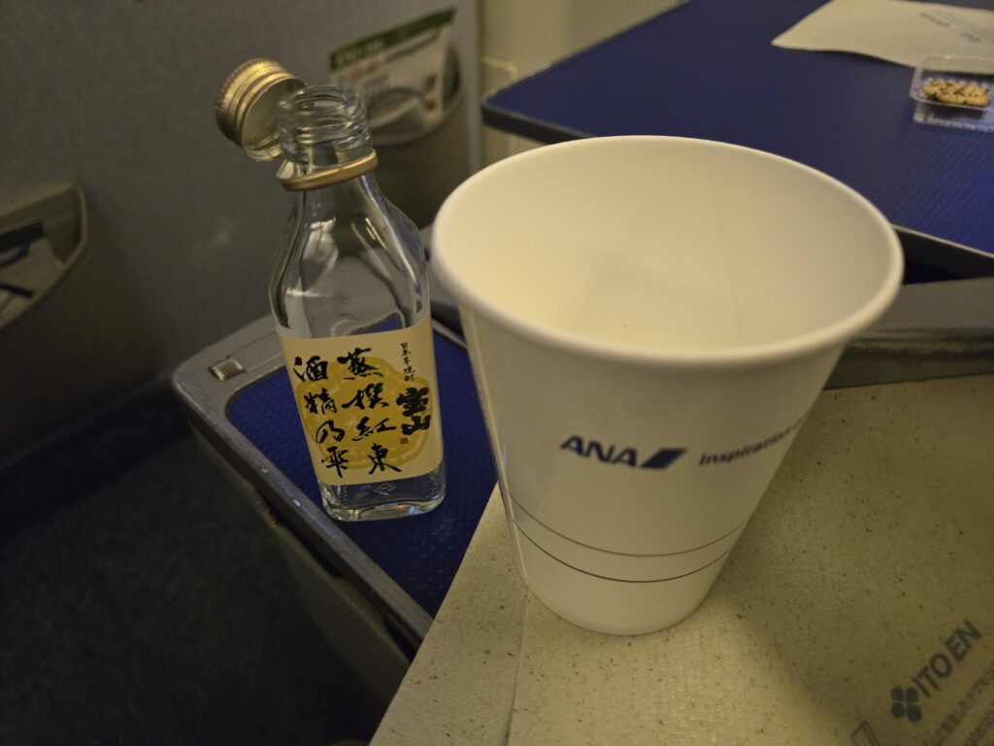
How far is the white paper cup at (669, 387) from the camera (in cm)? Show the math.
Edge pixels: (660, 136), (660, 631)
True span ~ 10.6 cm
Apparent span = 631 - 136 = 495 px
Focal length ~ 660 px
Depth = focal length * true span / apparent span = 660 * 10.6 / 495 = 14.1 cm
